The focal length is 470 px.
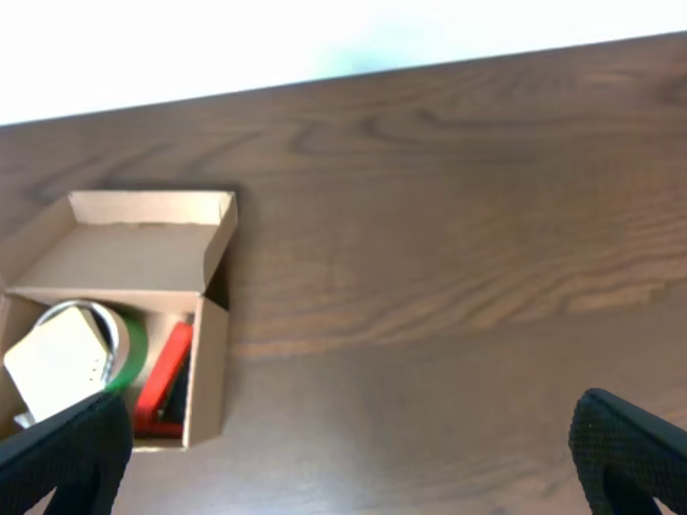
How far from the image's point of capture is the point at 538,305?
1.728 ft

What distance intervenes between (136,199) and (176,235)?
0.210 ft

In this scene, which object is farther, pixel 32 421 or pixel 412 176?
pixel 412 176

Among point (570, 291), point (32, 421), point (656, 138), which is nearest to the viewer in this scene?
point (32, 421)

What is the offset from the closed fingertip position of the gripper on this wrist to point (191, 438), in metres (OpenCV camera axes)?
(-0.135, 0.126, 0.316)

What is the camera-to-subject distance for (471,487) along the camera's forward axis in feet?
1.56

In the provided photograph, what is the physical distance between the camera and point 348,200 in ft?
1.87

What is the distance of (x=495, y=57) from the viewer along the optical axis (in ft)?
2.04

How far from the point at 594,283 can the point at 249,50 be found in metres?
0.49

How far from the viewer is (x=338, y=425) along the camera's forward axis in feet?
1.63

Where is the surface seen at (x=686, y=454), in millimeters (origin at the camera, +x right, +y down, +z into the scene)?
(48, 28, 65)

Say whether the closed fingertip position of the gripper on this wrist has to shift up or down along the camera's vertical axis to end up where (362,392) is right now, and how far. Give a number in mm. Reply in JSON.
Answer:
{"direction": "down", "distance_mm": 113}

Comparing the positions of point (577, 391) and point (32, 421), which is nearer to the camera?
point (32, 421)

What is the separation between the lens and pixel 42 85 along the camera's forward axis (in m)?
0.56

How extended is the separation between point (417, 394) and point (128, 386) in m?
0.32

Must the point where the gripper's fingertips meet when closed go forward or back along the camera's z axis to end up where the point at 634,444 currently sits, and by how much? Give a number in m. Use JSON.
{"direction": "back", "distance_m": 0.021}

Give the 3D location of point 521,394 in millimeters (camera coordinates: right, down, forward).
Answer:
(193, 148, 500)

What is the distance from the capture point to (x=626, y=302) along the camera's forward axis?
52.5cm

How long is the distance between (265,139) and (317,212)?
122 mm

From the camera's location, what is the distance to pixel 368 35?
55.6 centimetres

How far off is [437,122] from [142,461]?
525mm

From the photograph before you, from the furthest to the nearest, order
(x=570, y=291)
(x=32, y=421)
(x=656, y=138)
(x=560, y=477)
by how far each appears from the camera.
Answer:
(x=656, y=138)
(x=570, y=291)
(x=560, y=477)
(x=32, y=421)

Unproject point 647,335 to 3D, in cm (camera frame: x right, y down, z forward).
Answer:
(34.1, 8.8, 51.4)

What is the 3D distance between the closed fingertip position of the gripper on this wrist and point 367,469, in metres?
0.43

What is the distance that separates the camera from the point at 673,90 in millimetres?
603

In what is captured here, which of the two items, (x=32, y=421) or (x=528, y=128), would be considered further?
(x=528, y=128)

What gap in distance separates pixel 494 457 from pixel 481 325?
13.8cm
